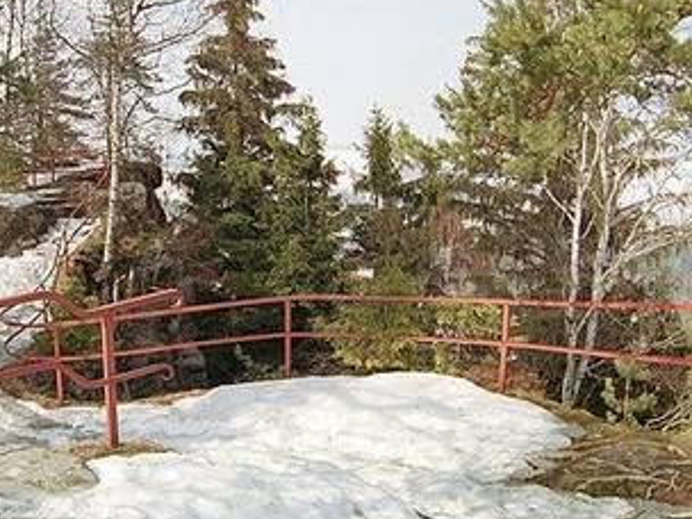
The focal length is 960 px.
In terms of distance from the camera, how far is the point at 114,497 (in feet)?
16.5

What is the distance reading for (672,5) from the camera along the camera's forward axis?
9376mm

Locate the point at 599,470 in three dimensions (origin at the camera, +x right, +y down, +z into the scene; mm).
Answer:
(1589, 1336, 6484)

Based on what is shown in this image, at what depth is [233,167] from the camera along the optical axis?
21955 millimetres

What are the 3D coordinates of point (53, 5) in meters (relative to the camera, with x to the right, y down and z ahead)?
(-7.07, -6.15, 22.40)

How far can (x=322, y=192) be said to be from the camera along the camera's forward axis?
70.9 ft

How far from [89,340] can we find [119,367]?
1.45 m

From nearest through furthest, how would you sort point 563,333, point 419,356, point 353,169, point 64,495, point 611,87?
1. point 64,495
2. point 611,87
3. point 419,356
4. point 563,333
5. point 353,169

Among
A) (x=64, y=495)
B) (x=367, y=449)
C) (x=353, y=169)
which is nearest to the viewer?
(x=64, y=495)

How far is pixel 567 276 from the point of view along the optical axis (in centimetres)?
2145

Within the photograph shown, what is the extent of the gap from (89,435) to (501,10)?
639 cm

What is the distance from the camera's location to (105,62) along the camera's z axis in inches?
723

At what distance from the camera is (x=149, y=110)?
19.5 meters

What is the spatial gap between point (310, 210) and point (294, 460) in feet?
51.1

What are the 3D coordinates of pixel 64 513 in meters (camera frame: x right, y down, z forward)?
(-1.45, 1.31, 4.86)

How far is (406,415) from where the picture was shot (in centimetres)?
757

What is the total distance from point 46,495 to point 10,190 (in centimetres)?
1773

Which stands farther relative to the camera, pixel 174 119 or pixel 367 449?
pixel 174 119

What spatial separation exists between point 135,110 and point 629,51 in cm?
1218

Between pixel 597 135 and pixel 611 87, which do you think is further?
pixel 597 135

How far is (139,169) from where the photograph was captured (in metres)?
22.0

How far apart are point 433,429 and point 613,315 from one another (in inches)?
609

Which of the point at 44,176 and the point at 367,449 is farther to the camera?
the point at 44,176
